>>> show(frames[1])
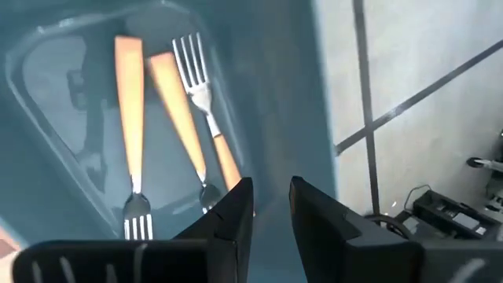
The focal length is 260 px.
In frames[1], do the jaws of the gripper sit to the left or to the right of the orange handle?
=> right
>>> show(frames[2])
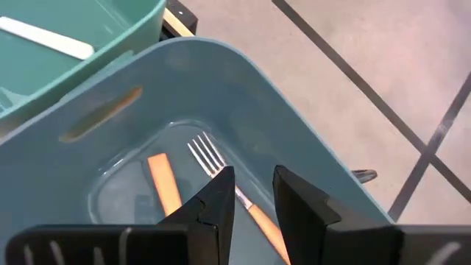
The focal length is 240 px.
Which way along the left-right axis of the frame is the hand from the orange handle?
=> right
